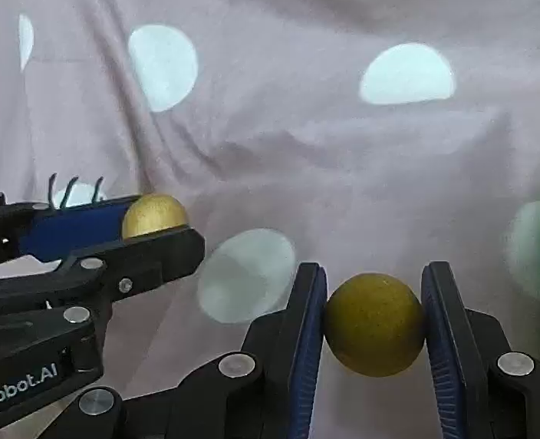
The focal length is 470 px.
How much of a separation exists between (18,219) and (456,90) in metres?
0.288

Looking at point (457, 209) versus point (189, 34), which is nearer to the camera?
point (457, 209)

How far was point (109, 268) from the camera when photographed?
0.469ft

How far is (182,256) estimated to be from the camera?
0.167 meters

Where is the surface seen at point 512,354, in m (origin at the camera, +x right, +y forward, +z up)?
(0.043, 0.077, -0.027)

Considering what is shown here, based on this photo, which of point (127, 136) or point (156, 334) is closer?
point (156, 334)

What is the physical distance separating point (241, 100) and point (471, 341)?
0.297m

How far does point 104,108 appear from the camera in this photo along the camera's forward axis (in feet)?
1.218

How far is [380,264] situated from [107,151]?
23.7cm

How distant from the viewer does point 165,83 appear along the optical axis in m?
0.361

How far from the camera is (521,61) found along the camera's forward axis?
29.4 cm

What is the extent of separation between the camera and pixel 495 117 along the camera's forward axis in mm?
257

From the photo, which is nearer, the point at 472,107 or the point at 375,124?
the point at 472,107

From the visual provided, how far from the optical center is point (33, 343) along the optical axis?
96 millimetres

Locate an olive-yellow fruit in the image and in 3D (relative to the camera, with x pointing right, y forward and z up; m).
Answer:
(374, 323), at (0.024, 0.108, -0.025)

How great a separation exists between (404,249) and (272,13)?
8.52 inches

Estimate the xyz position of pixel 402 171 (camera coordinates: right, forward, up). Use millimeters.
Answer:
(83, 288, 30)

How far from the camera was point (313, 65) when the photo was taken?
0.347m
